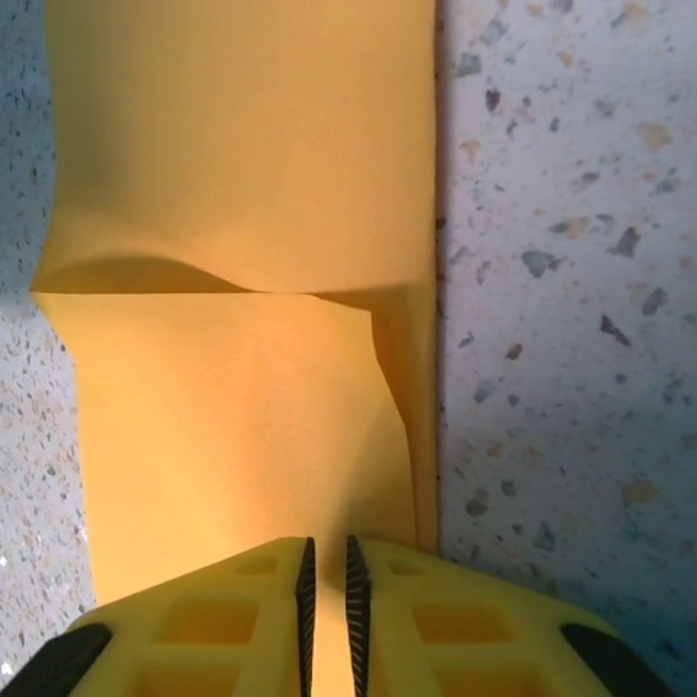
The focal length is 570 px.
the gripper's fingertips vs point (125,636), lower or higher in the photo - higher
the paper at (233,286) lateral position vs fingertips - left: 1.8 cm
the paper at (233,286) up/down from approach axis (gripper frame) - up: 3.8 cm
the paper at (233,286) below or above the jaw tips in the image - above
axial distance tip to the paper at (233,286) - 2.9 cm
